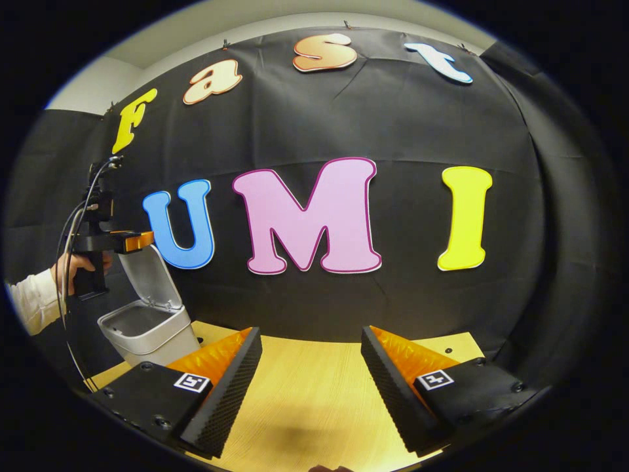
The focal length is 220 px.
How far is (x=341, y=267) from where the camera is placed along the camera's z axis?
581 mm

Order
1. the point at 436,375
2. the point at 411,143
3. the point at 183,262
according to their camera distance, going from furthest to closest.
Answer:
1. the point at 183,262
2. the point at 411,143
3. the point at 436,375

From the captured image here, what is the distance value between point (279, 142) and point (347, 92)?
0.27 metres

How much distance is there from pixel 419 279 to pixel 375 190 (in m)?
0.32

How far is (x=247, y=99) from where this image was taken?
1.651 feet

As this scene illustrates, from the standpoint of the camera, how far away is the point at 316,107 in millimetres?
492

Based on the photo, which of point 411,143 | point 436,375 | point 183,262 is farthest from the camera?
point 183,262

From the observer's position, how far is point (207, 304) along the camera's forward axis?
27.84 inches

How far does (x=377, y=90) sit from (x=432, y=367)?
678 millimetres

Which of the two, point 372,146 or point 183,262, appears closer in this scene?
point 372,146

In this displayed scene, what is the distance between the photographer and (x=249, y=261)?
0.62 m

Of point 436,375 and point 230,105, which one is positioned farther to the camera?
point 230,105

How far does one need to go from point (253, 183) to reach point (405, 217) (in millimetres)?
432

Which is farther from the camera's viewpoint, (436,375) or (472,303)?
(472,303)

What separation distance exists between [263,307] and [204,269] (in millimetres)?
260

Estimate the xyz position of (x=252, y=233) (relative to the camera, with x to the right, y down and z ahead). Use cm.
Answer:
(-18.2, -0.8, 59.5)

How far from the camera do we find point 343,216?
54.5cm

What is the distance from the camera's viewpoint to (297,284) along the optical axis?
0.62 meters

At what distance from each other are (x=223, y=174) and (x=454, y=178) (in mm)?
669

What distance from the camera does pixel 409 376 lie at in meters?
0.07

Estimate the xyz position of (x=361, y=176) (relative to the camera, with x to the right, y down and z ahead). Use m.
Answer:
(0.121, -0.173, 0.509)

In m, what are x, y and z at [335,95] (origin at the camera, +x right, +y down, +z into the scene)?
(0.064, -0.462, 0.474)

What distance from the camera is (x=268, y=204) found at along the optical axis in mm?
569
